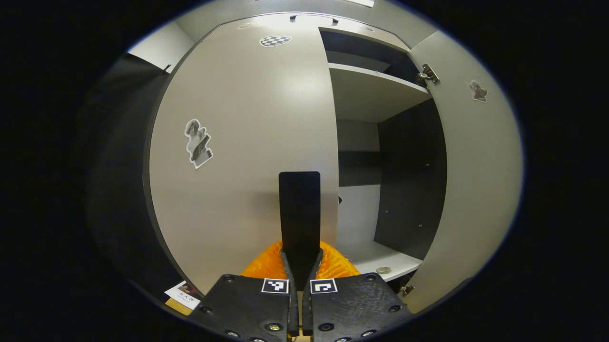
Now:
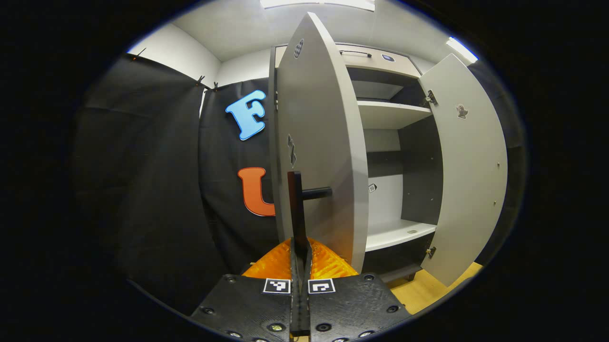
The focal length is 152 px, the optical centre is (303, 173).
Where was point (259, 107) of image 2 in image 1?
hidden
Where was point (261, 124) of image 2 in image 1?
hidden
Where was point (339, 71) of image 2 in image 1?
moved
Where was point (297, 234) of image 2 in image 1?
on the gripper
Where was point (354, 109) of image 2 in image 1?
moved
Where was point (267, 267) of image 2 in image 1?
on the gripper
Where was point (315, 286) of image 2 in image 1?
on the gripper
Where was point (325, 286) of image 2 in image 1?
on the gripper
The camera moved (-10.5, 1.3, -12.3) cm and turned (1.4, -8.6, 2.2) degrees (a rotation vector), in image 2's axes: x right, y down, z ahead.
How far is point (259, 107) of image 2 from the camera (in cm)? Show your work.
In image 1: hidden, so can't triangulate
Depth by eye ≈ 78.2 cm
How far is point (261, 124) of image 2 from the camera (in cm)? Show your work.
In image 1: hidden, so can't triangulate
Depth by eye ≈ 78.9 cm
